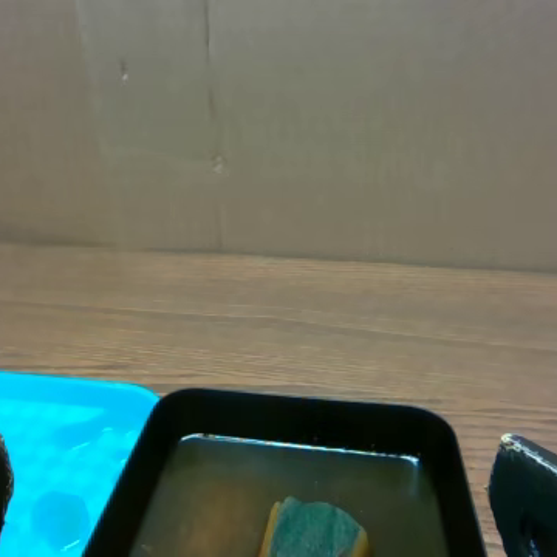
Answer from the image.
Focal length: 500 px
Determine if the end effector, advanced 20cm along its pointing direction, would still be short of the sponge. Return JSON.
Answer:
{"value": false}
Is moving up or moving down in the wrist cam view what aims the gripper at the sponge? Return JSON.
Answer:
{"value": "down"}
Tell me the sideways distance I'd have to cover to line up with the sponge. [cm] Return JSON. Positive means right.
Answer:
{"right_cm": 3.2}
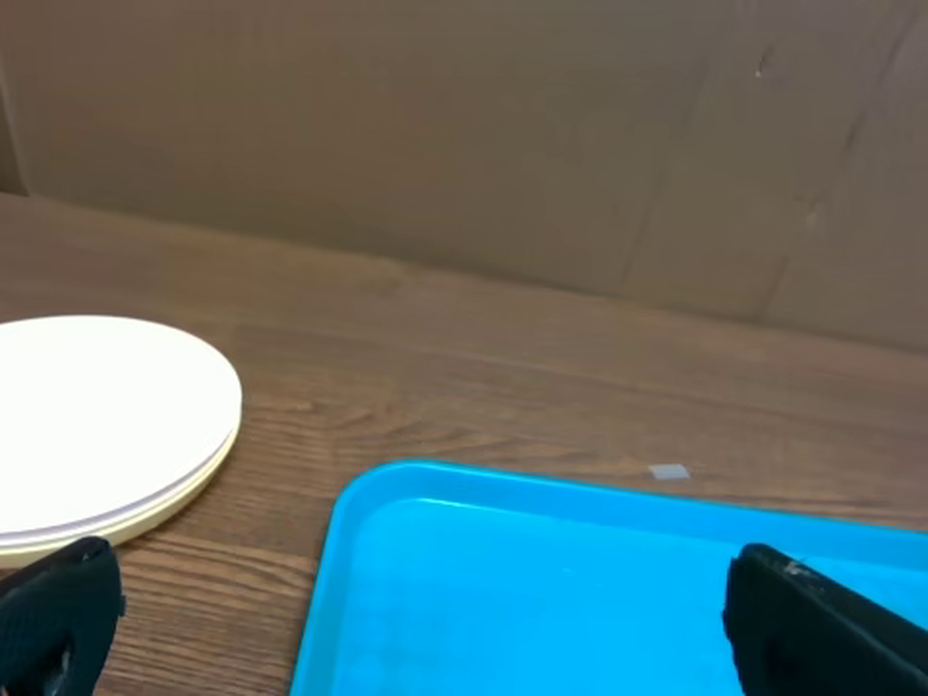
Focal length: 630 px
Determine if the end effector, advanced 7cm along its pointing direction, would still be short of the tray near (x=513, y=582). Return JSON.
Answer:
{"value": true}
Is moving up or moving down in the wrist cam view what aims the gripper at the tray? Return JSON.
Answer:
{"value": "down"}
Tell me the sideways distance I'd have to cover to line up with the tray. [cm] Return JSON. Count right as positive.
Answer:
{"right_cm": 4.4}
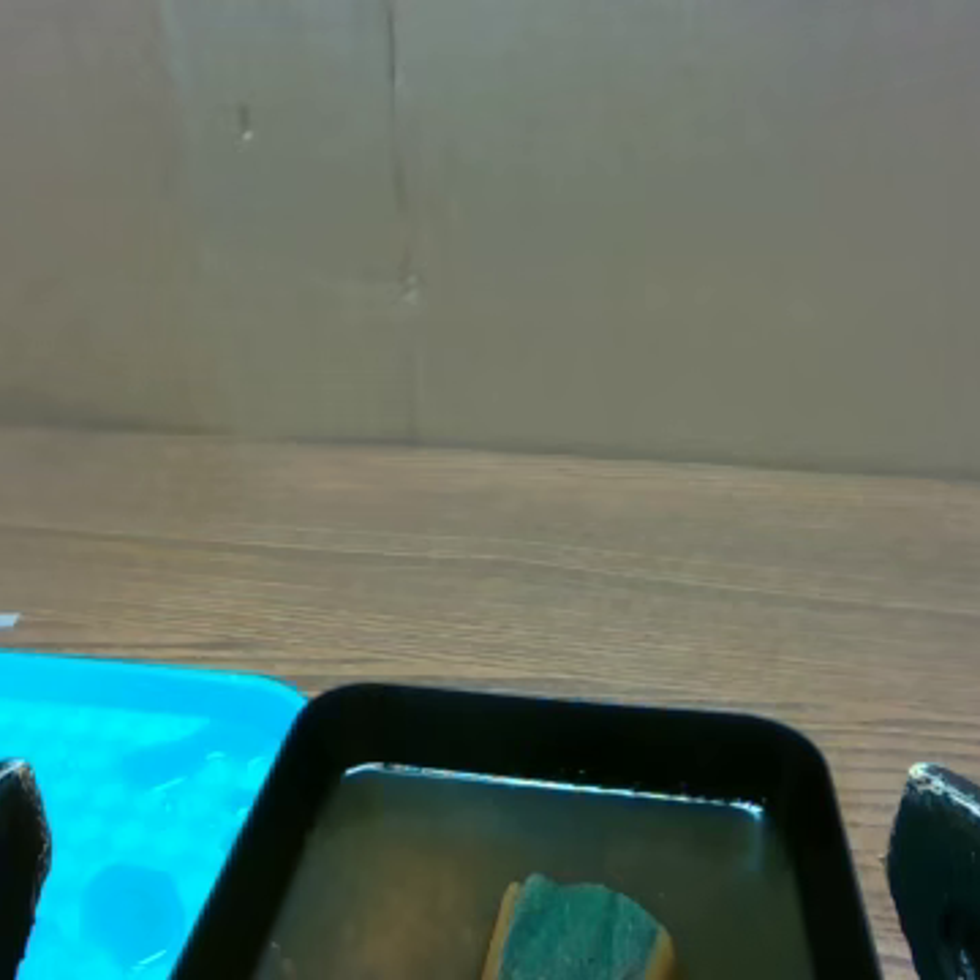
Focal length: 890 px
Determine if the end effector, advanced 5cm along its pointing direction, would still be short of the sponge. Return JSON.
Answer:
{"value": true}
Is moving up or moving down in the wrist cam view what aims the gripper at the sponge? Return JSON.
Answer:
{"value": "down"}
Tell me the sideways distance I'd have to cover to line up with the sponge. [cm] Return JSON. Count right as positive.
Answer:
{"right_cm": 3.2}
